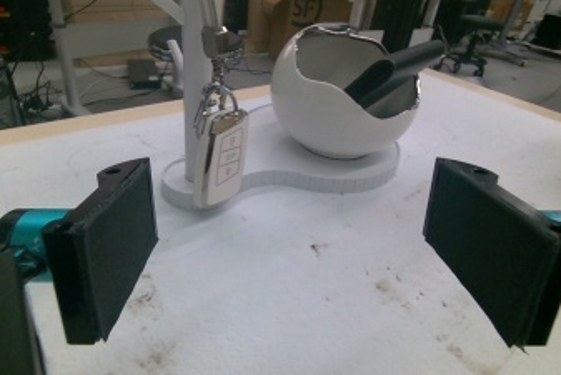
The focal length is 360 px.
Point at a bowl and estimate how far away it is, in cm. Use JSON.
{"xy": [338, 100], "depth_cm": 27.9}
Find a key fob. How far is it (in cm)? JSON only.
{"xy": [222, 154], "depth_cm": 24.3}
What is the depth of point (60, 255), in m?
0.066
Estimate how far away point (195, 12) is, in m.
0.221
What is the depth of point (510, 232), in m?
0.073
